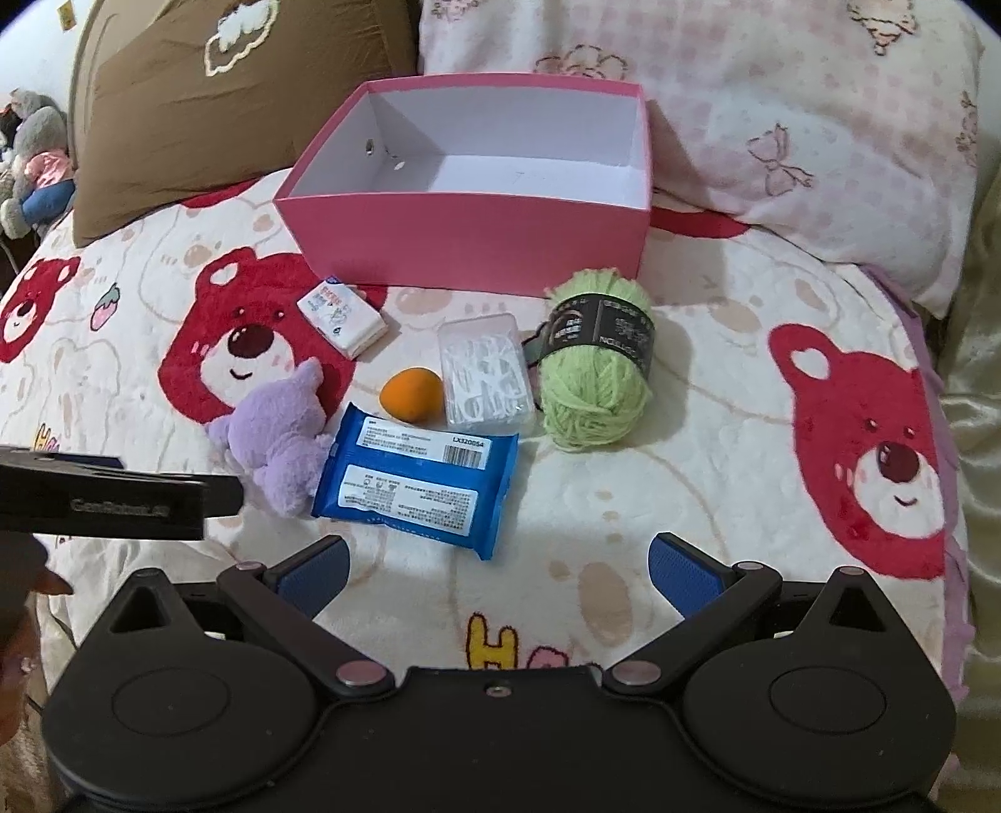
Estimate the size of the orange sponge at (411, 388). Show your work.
Actual size ≈ 3.9 cm
Edges: (411, 367), (411, 424)
Size in the image = 424 − 367 = 57 px
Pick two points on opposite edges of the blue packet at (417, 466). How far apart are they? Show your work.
Actual size ≈ 6.7 cm
Edges: (402, 530), (427, 430)
Size in the image = √((427 − 402)² + (530 − 430)²) = 103 px
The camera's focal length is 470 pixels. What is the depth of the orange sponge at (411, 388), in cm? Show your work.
Distance from the camera = focal length × actual size / size in the image = 470 × 3.9 / 57 = 32.2 cm
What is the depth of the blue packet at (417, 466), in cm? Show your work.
Distance from the camera = focal length × actual size / size in the image = 470 × 6.7 / 103 = 30.6 cm
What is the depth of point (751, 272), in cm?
36.6
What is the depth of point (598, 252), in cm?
30.6
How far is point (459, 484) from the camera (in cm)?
28.9
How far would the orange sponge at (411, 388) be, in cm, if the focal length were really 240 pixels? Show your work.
Distance from the camera = focal length × actual size / size in the image = 240 × 3.9 / 57 = 16.4 cm
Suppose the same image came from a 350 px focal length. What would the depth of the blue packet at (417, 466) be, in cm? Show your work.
Distance from the camera = focal length × actual size / size in the image = 350 × 6.7 / 103 = 22.8 cm
